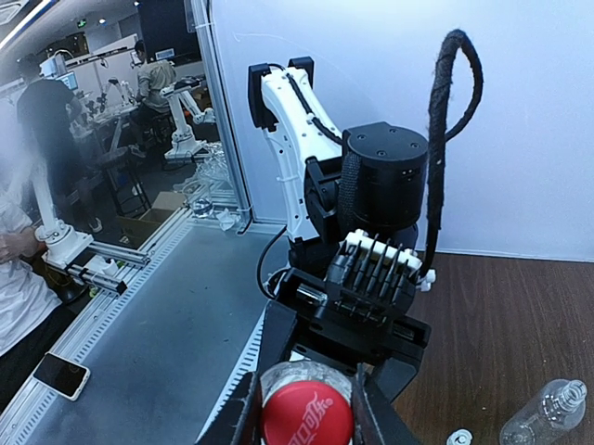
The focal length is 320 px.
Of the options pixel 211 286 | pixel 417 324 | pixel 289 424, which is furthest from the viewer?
pixel 211 286

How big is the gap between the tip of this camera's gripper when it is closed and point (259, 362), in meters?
0.078

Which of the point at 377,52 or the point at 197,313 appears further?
the point at 197,313

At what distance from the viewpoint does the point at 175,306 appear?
2.068ft

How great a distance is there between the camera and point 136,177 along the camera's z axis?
2613 millimetres

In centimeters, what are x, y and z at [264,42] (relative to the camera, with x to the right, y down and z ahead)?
(-7.6, -36.2, 56.5)

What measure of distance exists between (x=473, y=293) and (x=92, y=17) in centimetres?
465.2

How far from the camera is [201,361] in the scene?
51.2 cm

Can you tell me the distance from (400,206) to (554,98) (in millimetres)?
544

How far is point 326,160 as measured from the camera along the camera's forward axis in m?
0.308

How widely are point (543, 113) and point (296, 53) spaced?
0.511m

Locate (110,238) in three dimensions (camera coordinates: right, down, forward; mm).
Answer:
(-1558, 147, 2252)

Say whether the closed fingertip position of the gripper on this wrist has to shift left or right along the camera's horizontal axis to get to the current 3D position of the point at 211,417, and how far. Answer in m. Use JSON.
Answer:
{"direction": "left", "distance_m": 0.145}

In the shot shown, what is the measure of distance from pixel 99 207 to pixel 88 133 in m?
0.768

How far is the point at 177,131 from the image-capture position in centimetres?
125.8

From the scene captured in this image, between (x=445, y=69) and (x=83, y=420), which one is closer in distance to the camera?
(x=445, y=69)

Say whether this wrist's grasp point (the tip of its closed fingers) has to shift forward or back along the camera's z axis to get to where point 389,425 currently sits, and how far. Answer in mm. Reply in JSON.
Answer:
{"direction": "back", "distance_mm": 31}

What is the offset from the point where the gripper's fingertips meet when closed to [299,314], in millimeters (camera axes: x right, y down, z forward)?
(-3, 2, 92)

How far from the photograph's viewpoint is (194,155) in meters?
1.284

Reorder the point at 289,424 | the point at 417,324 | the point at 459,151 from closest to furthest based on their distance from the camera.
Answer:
the point at 289,424 → the point at 417,324 → the point at 459,151

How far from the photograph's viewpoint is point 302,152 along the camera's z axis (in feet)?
1.034

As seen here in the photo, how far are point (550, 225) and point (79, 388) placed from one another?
108.4 centimetres

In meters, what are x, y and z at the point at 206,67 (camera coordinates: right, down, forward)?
(-0.211, -0.341, 0.621)

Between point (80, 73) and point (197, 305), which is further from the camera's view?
point (80, 73)

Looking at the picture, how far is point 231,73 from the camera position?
62.6cm

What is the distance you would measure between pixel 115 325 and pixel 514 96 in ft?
3.138

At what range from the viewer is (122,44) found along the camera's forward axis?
9.693 ft
